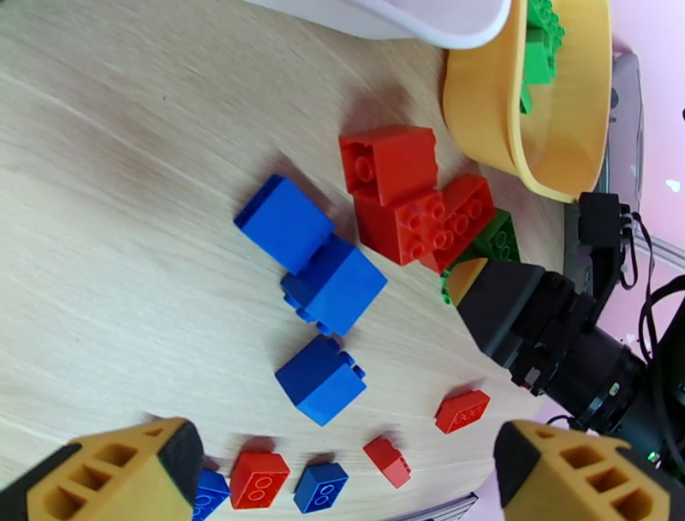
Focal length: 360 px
If I wanted my jaws lined up with the yellow tray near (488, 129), how far would I slide sideways?
Options: left: 0.07 metres | right: 0.07 metres
Answer: right: 0.07 metres
Please estimate how far the yellow tray lies ahead of the gripper tips along its pointing axis.
Options: 0.23 metres | 0.13 metres
Answer: 0.13 metres
From what the wrist cam shows, up or down to be dead-on the yellow tray?
Options: up | down
Answer: up
